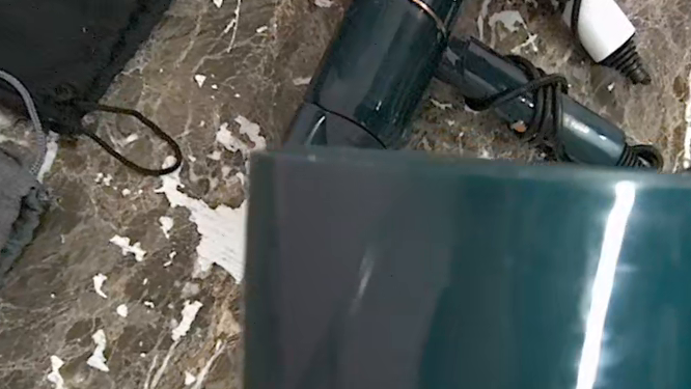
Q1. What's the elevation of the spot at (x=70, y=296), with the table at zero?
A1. approx. 0.000 m

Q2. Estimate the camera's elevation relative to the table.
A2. approx. 0.418 m

